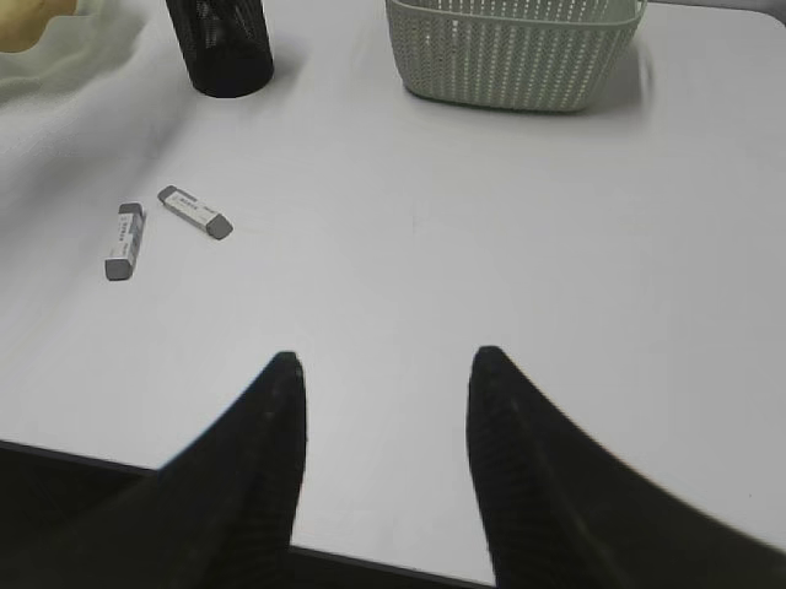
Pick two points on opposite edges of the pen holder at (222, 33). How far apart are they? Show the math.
True size ≈ 7.1 cm
Edges: (182, 52), (267, 35)
Size in pixels = √((267 - 182)² + (52 - 35)²) = 87 px
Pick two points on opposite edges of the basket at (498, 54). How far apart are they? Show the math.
True size ≈ 17.2 cm
Edges: (394, 55), (619, 55)
Size in pixels = 619 - 394 = 225 px
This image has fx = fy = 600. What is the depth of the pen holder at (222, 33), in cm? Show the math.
Depth = focal length × true size / size in pixels = 600 × 7.1 / 87 = 49.0 cm
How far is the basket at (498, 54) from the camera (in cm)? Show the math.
Depth = focal length × true size / size in pixels = 600 × 17.2 / 225 = 45.9 cm
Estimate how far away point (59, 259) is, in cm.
42.0
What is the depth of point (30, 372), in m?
0.367
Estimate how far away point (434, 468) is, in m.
0.326
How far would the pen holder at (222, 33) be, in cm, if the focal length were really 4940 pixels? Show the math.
Depth = focal length × true size / size in pixels = 4940 × 7.1 / 87 = 403.1 cm
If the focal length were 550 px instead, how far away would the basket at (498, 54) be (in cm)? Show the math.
Depth = focal length × true size / size in pixels = 550 × 17.2 / 225 = 42.0 cm
